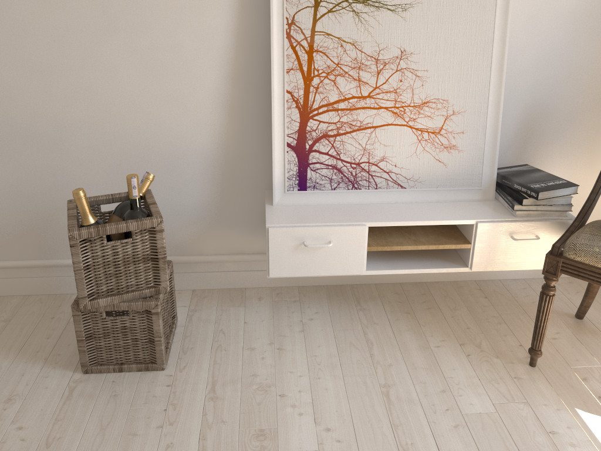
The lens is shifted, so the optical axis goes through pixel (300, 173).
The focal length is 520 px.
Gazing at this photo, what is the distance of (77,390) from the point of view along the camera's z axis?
165 cm

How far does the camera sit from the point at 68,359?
1.79 meters

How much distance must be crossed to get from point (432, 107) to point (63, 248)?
1569 mm

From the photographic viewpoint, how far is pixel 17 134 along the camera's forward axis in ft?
6.37

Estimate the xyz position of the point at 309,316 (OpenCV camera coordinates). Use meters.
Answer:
(0.04, 0.56, 2.03)

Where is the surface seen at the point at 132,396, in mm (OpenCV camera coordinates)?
(-527, 702, 1629)

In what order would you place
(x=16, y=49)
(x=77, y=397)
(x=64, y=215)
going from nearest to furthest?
1. (x=77, y=397)
2. (x=16, y=49)
3. (x=64, y=215)

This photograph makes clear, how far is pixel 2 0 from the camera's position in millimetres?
1784

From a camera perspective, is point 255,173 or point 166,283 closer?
point 166,283

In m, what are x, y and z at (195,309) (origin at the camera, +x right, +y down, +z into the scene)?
(-0.42, 0.55, 2.07)

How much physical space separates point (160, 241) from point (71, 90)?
2.33 ft

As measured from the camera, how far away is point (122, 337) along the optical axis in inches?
66.8

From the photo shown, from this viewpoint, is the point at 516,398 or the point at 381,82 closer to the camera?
the point at 516,398

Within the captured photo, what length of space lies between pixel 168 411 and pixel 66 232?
0.89 m

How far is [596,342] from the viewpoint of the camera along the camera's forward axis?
6.22 ft

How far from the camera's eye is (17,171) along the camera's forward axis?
1.99 meters

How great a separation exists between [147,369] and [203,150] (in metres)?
0.81

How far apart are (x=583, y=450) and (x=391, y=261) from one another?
803 millimetres

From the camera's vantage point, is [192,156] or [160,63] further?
[192,156]

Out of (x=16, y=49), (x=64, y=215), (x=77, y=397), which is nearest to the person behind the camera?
(x=77, y=397)

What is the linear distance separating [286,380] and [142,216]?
2.33 feet

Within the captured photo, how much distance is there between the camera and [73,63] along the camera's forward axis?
1871 mm

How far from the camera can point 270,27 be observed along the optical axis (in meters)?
1.79
